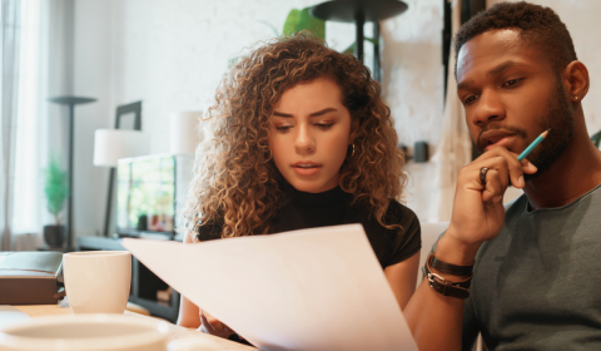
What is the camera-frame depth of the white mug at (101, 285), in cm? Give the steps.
Edges: (64, 281), (130, 281)
Actual size across the view ≈ 9.3 cm
Apparent size = 130 - 64 = 66 px
Focal length ≈ 490 px
Depth = focal length * actual size / apparent size = 490 * 9.3 / 66 = 69.0 cm
